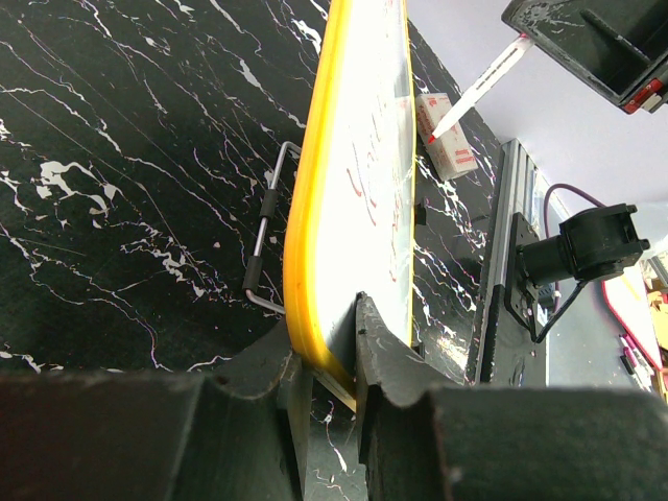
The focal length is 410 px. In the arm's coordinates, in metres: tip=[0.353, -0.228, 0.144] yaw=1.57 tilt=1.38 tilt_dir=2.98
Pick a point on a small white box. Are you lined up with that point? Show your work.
Small white box: pixel (451, 153)
Going straight down, the gripper lands at: (187, 362)
Gap right in the picture ≈ 0.283 m
Gap up in the picture ≈ 0.296 m
Picture right, in the arm's axes = (cos(yaw), sin(yaw)) = (cos(1.57), sin(1.57)) = (0.001, 1.000)
Picture up, in the arm's axes = (-sin(yaw), cos(yaw)) = (-1.000, 0.001)
Move = gap right × picture right + gap up × picture up = 0.283 × (0.001, 1.000) + 0.296 × (-1.000, 0.001) = (-0.296, 0.283) m
New position = tip + move = (0.353, -0.228) + (-0.296, 0.283) = (0.057, 0.055) m
Length of the move = √((-0.296)² + 0.283²) = 0.410 m
Lined up (within 0.02 m)? 0.410 ≥ 0.02, so no
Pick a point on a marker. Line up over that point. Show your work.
Marker: pixel (502, 65)
Going straight down, the gripper lands at: (187, 362)
Gap right in the picture ≈ 0.097 m
Gap up in the picture ≈ 0.165 m
Picture right, in the arm's axes = (cos(yaw), sin(yaw)) = (cos(1.57), sin(1.57)) = (0.001, 1.000)
Picture up, in the arm's axes = (-sin(yaw), cos(yaw)) = (-1.000, 0.001)
Move = gap right × picture right + gap up × picture up = 0.097 × (0.001, 1.000) + 0.165 × (-1.000, 0.001) = (-0.165, 0.097) m
New position = tip + move = (0.353, -0.228) + (-0.165, 0.097) = (0.188, -0.131) m
Length of the move = √((-0.165)² + 0.097²) = 0.191 m
Lined up to begin with (within 0.02 m)? 0.191 ≥ 0.02, so no
